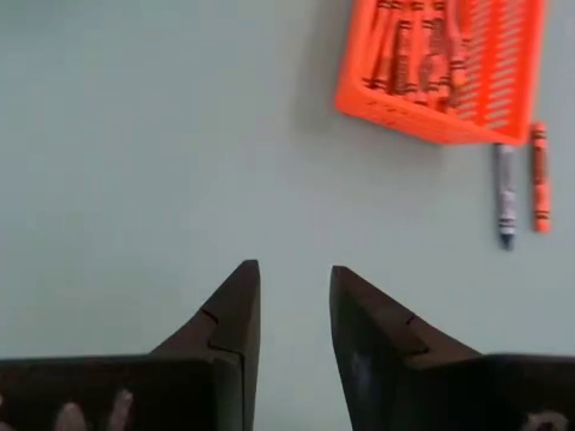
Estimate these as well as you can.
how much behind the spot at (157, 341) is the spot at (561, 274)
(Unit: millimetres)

92 mm

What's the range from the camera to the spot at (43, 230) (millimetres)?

198 mm

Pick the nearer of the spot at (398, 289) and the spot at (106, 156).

the spot at (106, 156)

